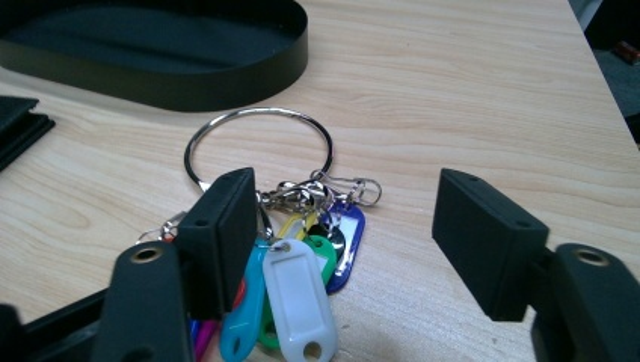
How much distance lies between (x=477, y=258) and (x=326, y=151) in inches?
5.04

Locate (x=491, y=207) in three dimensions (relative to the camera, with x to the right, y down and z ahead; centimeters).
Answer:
(4.2, 0.6, 7.9)

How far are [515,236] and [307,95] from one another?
0.192m

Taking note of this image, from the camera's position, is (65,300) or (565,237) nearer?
(65,300)

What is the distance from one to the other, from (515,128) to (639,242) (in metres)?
0.090

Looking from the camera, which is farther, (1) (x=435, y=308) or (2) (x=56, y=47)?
(2) (x=56, y=47)

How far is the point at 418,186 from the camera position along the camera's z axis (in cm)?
18.1

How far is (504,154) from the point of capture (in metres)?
0.198

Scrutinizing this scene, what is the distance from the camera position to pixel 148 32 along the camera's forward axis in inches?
12.11

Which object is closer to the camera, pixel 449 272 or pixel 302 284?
pixel 302 284

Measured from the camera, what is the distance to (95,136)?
207 millimetres

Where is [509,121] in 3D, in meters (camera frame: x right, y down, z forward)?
(0.129, -0.041, 0.221)

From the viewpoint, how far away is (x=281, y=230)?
0.512 ft

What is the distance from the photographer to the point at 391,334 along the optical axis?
129 millimetres

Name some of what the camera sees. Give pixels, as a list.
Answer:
- large steel ring [298, 113]

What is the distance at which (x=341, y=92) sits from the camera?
24.2 centimetres

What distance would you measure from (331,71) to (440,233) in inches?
7.72

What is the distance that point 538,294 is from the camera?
0.069 m
